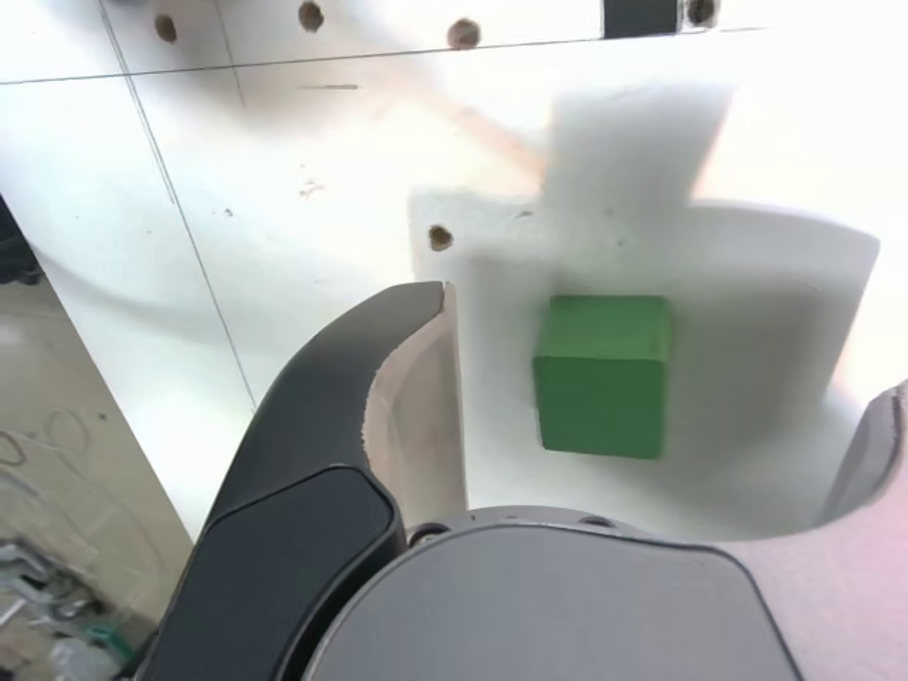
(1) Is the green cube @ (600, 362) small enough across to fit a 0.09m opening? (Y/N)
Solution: Y
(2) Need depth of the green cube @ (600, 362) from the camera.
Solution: 7in
